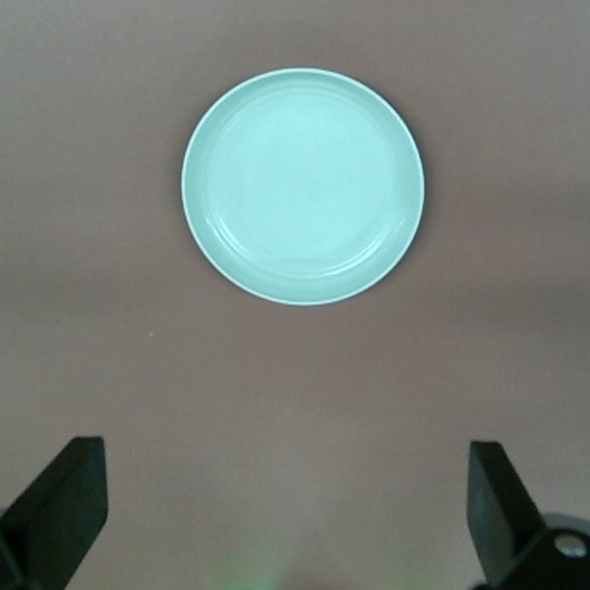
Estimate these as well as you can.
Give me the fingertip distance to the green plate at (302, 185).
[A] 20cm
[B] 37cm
[B] 37cm

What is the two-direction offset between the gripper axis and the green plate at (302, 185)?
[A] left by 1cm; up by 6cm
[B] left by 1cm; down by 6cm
[A] left by 1cm; up by 6cm

